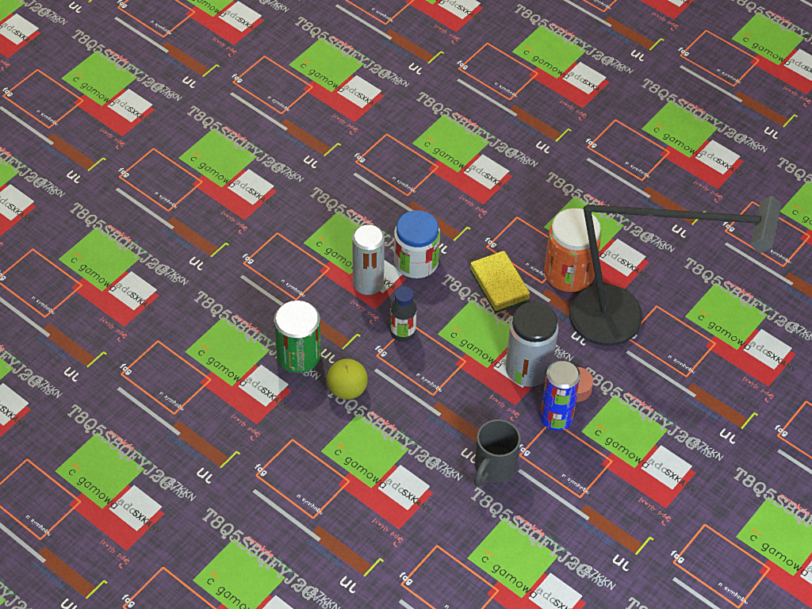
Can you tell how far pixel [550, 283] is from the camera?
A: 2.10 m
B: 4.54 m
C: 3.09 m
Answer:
C
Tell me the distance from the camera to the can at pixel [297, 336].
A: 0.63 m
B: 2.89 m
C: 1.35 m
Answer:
B
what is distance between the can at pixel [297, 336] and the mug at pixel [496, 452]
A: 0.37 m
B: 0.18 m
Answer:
A
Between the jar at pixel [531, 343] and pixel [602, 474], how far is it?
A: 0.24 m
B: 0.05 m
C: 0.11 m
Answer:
A
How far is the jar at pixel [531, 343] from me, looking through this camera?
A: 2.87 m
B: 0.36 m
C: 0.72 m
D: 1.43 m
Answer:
A
